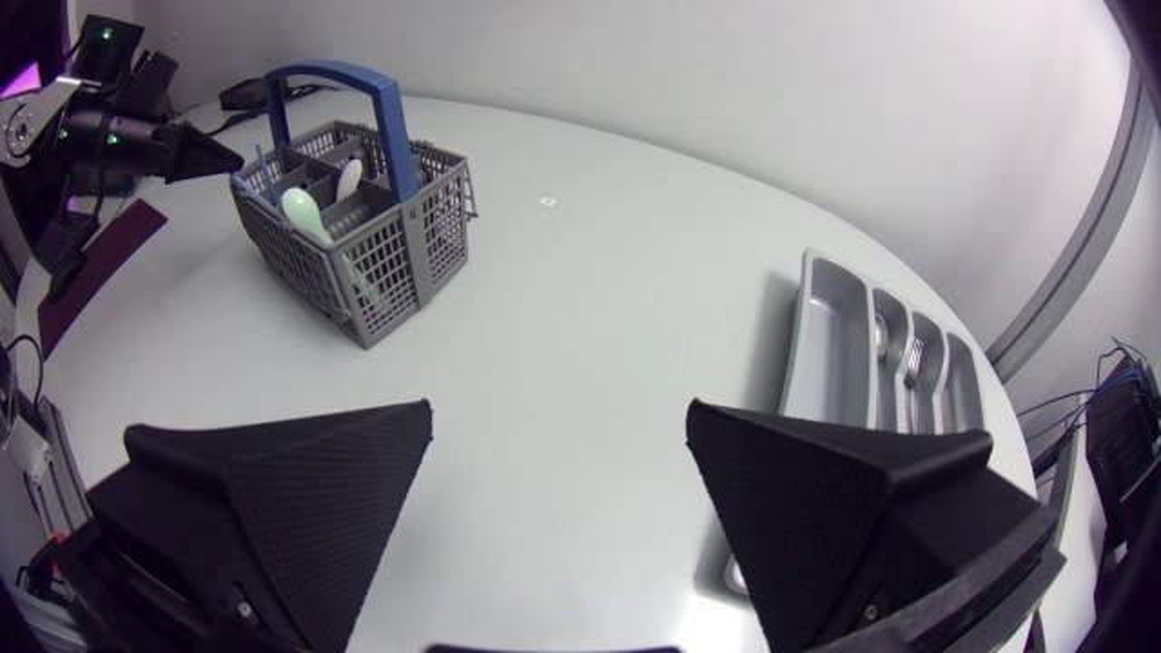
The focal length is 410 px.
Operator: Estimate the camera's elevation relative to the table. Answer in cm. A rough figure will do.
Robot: 28 cm.
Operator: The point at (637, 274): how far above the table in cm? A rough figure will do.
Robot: 0 cm.
